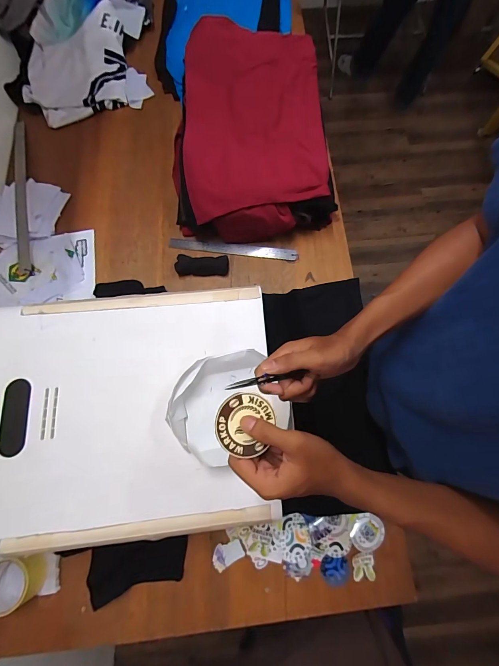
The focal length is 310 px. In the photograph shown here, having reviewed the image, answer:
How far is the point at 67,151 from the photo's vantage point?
90.5 cm

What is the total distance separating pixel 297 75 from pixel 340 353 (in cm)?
85.9

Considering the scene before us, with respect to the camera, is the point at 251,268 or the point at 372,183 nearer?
the point at 251,268

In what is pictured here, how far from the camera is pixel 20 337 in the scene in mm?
595

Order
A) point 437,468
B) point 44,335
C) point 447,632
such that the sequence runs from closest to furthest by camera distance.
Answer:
point 437,468 → point 44,335 → point 447,632

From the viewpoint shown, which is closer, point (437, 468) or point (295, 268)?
point (437, 468)

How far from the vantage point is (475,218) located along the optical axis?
373 millimetres

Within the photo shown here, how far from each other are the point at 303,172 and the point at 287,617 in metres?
0.926

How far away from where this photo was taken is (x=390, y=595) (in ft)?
1.880

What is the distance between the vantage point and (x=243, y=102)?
765mm

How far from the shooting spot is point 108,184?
88.4 centimetres

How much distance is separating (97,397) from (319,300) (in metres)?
0.498

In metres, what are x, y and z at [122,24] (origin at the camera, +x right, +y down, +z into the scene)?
(-0.364, -0.918, 0.953)

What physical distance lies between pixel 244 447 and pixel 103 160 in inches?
35.84

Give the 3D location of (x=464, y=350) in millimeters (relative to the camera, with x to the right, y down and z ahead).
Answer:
(229, 17, 306)

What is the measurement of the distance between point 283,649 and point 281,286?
0.944 metres

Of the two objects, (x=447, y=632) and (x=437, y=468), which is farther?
(x=447, y=632)

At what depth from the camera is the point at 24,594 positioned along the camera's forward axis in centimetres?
63.3

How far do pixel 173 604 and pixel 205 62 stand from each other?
115.3cm

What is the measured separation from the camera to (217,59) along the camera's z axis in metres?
0.750

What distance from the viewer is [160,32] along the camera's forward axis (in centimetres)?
101.8

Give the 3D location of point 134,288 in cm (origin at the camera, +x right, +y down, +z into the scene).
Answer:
(-26.3, -10.8, 77.6)

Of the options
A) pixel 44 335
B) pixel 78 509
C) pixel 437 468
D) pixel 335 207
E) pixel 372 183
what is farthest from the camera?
pixel 372 183
